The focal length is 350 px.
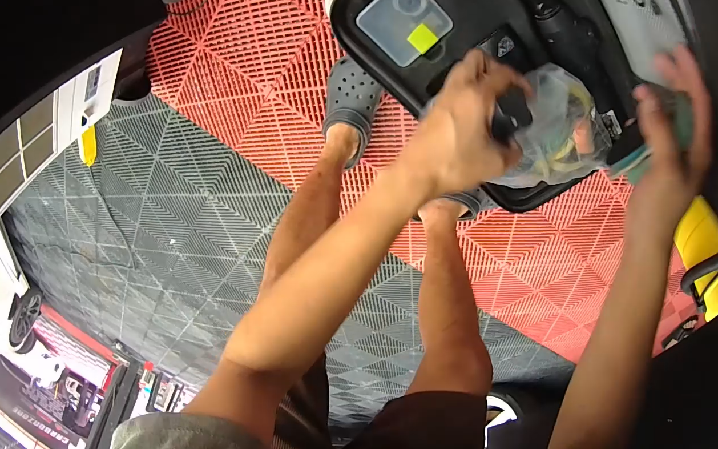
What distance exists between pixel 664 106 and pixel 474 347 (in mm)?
428

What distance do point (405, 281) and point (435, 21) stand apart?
888mm

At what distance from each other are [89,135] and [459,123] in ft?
3.722

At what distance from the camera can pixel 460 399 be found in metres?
0.460

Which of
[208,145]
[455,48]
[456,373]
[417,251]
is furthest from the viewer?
[417,251]

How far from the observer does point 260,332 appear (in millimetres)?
244

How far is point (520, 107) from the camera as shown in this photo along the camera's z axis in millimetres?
253

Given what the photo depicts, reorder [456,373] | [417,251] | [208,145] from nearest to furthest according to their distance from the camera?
[456,373] < [208,145] < [417,251]

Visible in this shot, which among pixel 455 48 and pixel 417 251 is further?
pixel 417 251

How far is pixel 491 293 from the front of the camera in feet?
3.553

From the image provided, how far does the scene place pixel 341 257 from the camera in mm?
259

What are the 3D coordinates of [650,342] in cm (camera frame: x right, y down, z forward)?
(23.8, 10.4, 20.2)

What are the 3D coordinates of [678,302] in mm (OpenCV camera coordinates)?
(1392, 383, 1029)

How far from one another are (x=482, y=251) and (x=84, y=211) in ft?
5.359

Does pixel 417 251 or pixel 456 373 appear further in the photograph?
pixel 417 251

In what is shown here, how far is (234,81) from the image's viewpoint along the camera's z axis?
69.9 cm

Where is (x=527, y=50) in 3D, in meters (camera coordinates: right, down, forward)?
(0.184, -0.186, 0.314)

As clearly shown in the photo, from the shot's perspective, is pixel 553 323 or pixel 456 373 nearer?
pixel 456 373

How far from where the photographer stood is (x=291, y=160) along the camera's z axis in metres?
0.830

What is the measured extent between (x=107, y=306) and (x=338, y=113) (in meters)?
2.607

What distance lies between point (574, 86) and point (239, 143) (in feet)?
2.471

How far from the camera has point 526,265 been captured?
97.6cm

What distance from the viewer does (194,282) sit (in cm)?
139.3
